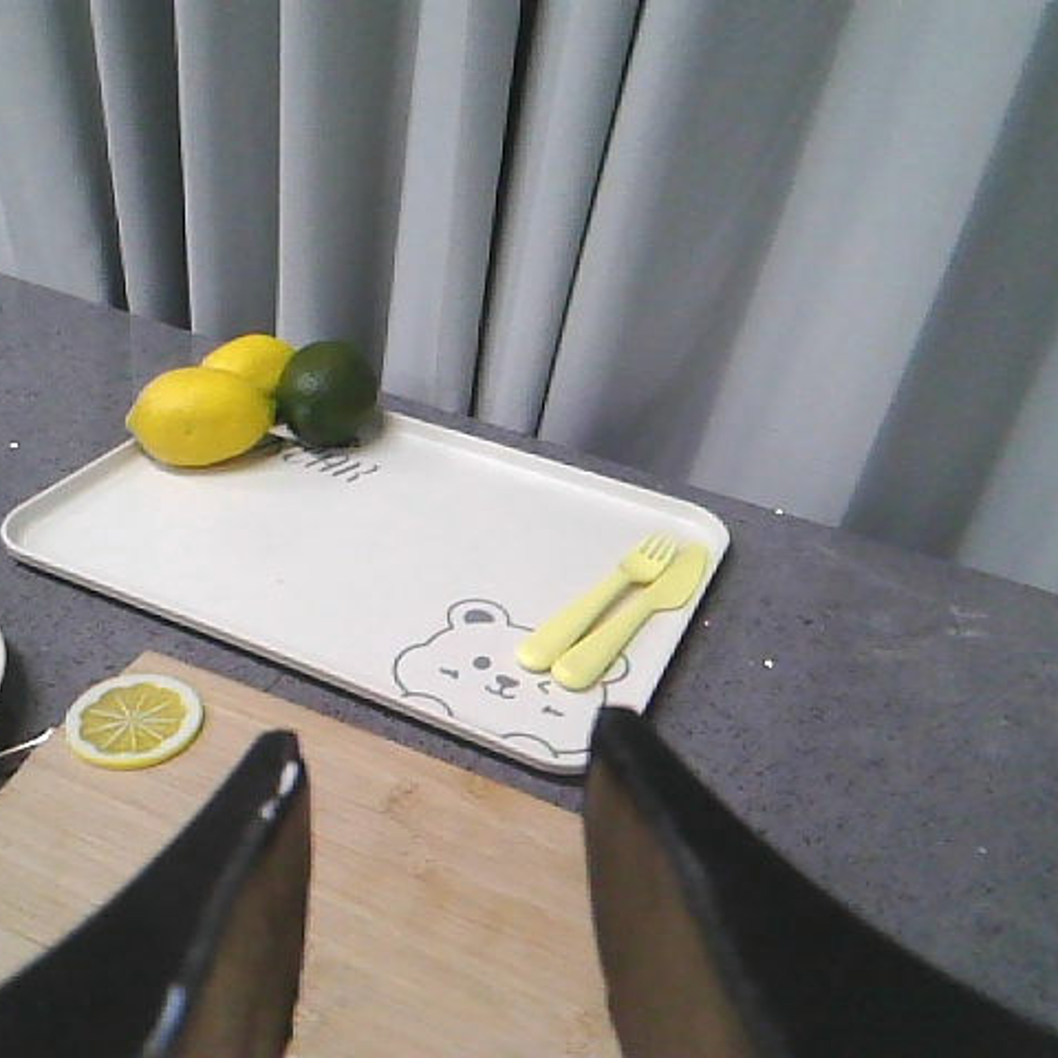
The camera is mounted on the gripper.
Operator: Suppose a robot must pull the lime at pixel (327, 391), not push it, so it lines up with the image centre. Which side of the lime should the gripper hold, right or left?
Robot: right
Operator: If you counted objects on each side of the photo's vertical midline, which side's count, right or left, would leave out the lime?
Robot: right
